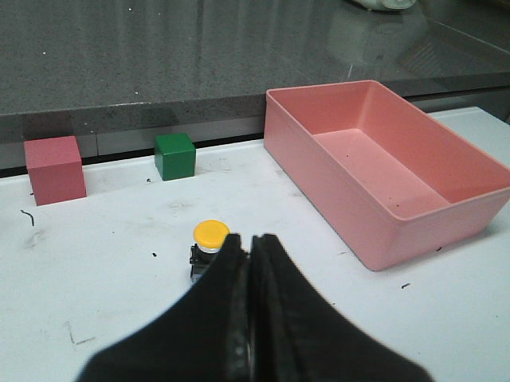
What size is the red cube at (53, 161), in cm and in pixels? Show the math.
Real size ≈ 8.0 cm
Edges: (50, 139), (59, 200)
Apparent size = √((59 - 50)² + (200 - 139)²) = 62 px
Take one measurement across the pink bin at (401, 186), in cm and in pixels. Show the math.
Real size ≈ 34.2 cm
Edges: (267, 104), (466, 236)
Apparent size = √((466 - 267)² + (236 - 104)²) = 239 px
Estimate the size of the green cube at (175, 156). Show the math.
Real size ≈ 6.7 cm
Edges: (172, 133), (178, 178)
Apparent size = √((178 - 172)² + (178 - 133)²) = 45 px
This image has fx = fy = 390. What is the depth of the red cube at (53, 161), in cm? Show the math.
Distance = focal length · real size / apparent size = 390 · 8.0 / 62 = 50.3 cm
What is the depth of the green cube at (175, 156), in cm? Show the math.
Distance = focal length · real size / apparent size = 390 · 6.7 / 45 = 58.1 cm
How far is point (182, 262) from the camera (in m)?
0.46
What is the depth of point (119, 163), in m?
0.59
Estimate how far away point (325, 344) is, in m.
0.07
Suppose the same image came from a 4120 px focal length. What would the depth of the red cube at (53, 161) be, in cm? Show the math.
Distance = focal length · real size / apparent size = 4120 · 8.0 / 62 = 531.6 cm
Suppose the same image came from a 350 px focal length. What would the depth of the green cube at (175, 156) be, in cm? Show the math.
Distance = focal length · real size / apparent size = 350 · 6.7 / 45 = 52.1 cm
